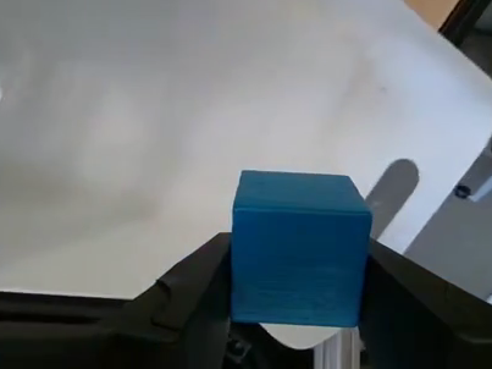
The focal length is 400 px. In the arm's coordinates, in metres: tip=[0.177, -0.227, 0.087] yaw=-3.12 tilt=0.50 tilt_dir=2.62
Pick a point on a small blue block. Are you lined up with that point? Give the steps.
Small blue block: pixel (302, 215)
Where the gripper would land: (297, 253)
Error right in the picture ≈ -0.006 m
Error up in the picture ≈ 0.022 m
Picture right, in the arm's axes = (cos(yaw), sin(yaw)) = (cos(-3.12), sin(-3.12)) = (-1.000, -0.022)
Picture up, in the arm's axes = (-sin(yaw), cos(yaw)) = (0.022, -1.000)
Move = error right × picture right + error up × picture up = -0.006 × (-1.000, -0.022) + 0.022 × (0.022, -1.000) = (0.006, -0.022) m
Goal = tip + move = (0.177, -0.227) + (0.006, -0.022) = (0.183, -0.249) m
Distance to move = √(0.006² + (-0.022)²) = 0.023 m
Lined up (within 0.02 m)? 0.023 ≥ 0.02, so no
